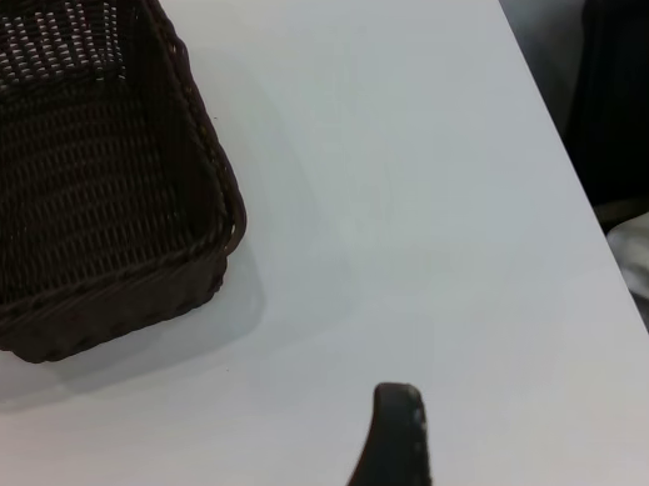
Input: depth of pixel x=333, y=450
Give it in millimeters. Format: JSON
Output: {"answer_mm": 486}
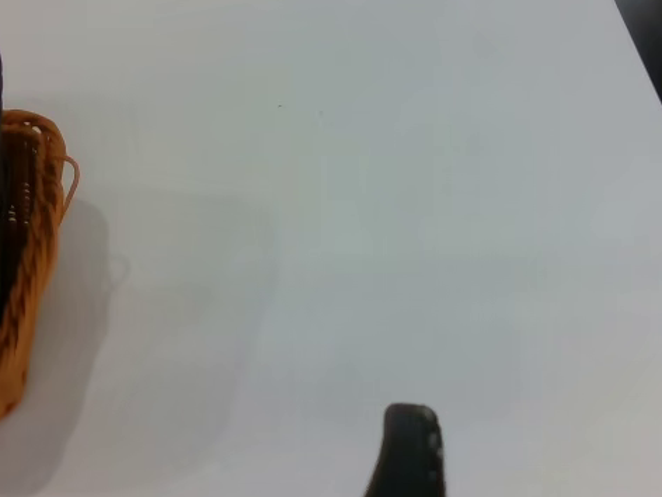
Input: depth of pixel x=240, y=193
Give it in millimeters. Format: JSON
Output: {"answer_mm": 593}
